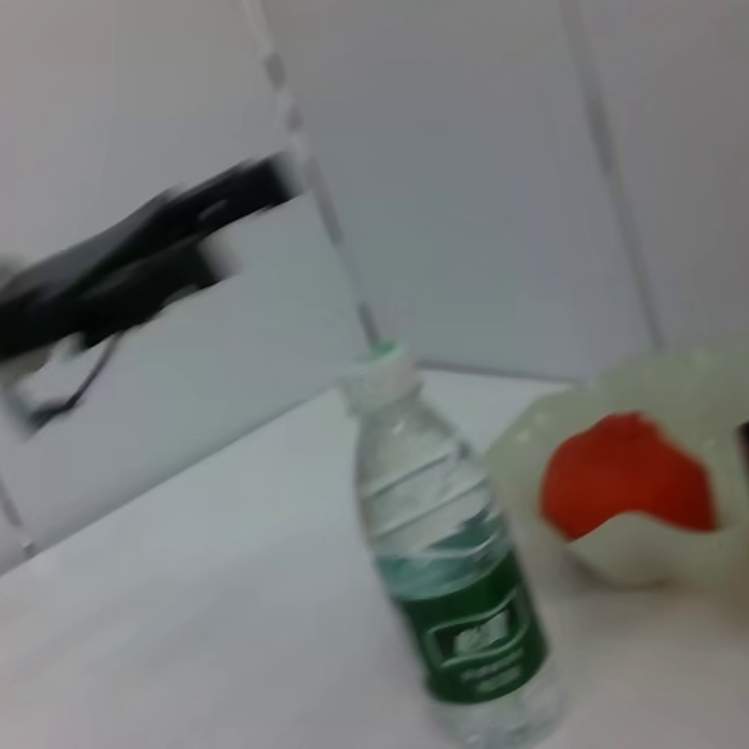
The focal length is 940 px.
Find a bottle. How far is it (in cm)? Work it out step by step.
Pixel: (434, 526)
Edges: (380, 572), (505, 527)
Size in the image = sqrt((505 - 380)**2 + (572 - 527)**2) = 133 px
Physical size ~ 5.5 cm
Depth = focal length * physical size / size in the image = 940 * 5.5 / 133 = 38.9 cm
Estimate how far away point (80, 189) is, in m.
0.86
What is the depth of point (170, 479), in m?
0.94
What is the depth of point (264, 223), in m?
0.95
